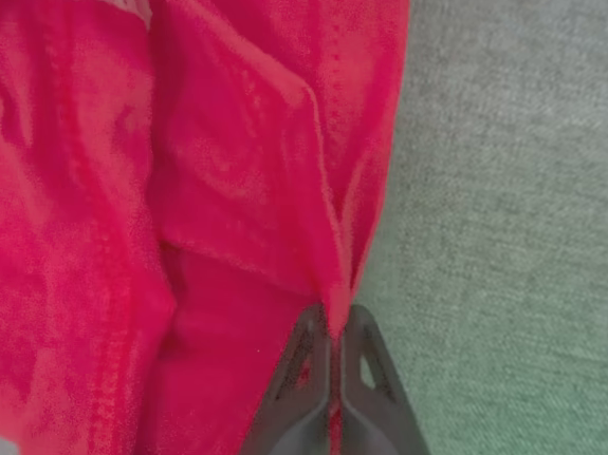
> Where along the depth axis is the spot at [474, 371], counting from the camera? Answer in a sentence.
The spot at [474, 371] appears at a camera distance of 102 mm.
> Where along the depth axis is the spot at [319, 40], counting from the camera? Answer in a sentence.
The distance between the lens and the spot at [319, 40] is 100 mm.
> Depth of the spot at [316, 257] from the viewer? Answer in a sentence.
The range from the camera to the spot at [316, 257] is 101 mm.
